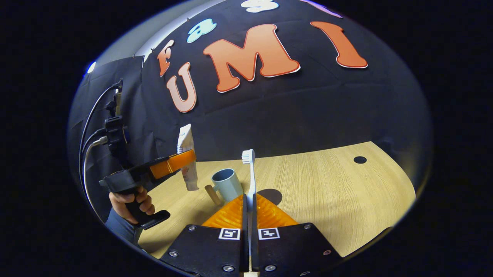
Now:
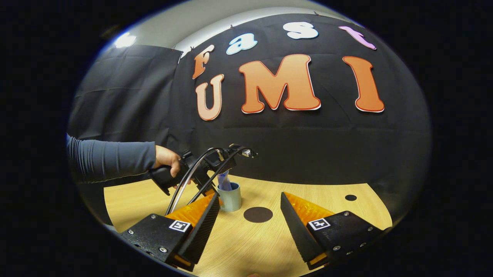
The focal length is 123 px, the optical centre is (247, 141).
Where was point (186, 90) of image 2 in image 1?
[158, 90]
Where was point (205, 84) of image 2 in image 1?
[174, 77]
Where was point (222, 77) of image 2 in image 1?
[189, 64]
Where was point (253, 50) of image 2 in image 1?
[214, 32]
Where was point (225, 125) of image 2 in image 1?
[206, 110]
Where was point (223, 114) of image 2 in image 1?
[200, 101]
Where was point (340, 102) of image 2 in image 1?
[320, 61]
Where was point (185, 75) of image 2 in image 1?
[153, 75]
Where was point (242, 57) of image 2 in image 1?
[204, 41]
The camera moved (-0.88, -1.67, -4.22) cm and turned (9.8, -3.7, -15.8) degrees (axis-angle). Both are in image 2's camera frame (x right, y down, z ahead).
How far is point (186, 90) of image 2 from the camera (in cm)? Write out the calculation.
Same point in image 1: (158, 90)
Lens distortion: too large to triangulate
Estimated depth ≈ 81.0 cm
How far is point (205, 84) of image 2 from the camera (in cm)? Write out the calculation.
Same point in image 1: (174, 77)
Lens distortion: too large to triangulate
Estimated depth ≈ 69.8 cm
